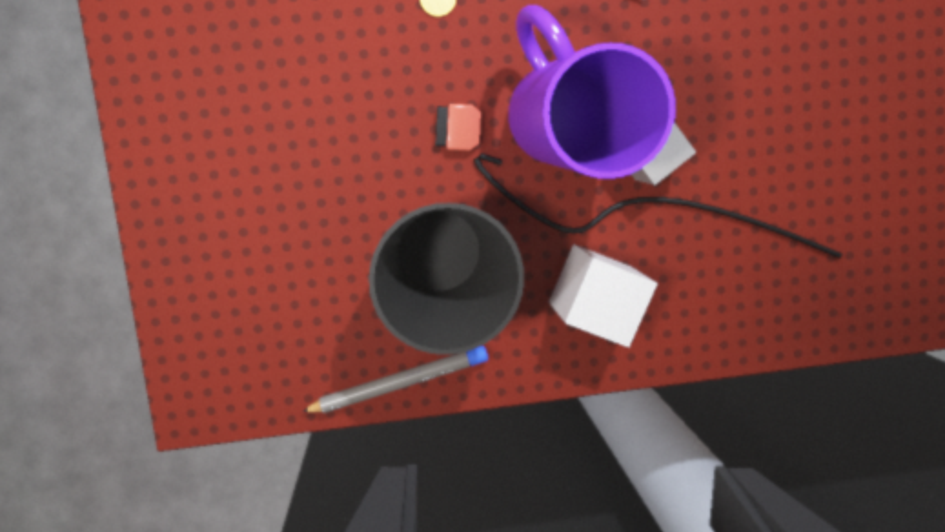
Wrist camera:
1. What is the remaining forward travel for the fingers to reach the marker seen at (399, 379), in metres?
0.285 m
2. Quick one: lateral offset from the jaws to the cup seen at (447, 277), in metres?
0.020 m left
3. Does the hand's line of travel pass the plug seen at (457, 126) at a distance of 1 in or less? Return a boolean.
false
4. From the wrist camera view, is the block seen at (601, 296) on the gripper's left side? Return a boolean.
false
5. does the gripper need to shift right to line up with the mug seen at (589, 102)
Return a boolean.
true
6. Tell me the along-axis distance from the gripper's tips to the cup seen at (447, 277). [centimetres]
29.8 cm
